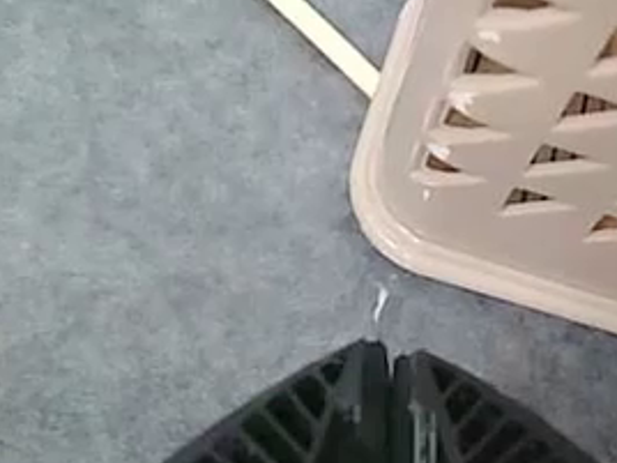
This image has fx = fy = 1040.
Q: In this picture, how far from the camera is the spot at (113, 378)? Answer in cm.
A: 19.5 cm
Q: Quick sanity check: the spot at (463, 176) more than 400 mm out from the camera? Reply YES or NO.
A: NO
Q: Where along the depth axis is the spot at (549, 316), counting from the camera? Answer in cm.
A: 20.2 cm
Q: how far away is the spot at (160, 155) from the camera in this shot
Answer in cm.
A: 21.4 cm
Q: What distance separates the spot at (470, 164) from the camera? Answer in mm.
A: 160 mm
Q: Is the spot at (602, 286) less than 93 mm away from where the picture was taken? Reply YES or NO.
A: NO
